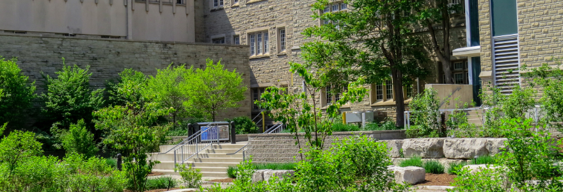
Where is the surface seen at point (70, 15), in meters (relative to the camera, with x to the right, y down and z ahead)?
(-11.04, -4.24, 31.53)

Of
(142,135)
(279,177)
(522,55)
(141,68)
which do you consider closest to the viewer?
(142,135)

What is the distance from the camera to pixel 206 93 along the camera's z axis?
90.5 feet

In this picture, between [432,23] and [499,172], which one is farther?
[432,23]

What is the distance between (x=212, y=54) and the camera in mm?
32156

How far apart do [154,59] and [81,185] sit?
20138 millimetres

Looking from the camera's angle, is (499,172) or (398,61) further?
(398,61)

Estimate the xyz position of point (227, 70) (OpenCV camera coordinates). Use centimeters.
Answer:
(-268, -128, 2983)

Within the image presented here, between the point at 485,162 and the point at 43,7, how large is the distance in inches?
996

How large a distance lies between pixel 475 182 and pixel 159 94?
21502 millimetres

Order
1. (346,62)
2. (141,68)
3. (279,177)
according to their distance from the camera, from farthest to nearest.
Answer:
1. (141,68)
2. (346,62)
3. (279,177)

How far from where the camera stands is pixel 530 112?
13406 millimetres

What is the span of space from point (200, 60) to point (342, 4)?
868cm

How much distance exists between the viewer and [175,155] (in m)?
21.5

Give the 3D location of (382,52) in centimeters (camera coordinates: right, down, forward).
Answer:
(387, -167, 2298)

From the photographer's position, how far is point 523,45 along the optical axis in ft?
59.6

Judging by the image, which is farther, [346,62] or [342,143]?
[346,62]

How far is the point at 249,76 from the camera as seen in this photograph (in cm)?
3300

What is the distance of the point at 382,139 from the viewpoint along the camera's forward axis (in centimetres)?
1609

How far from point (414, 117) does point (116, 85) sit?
607 inches

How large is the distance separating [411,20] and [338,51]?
3146 millimetres

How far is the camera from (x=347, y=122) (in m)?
23.5

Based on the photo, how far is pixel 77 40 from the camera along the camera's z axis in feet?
95.0
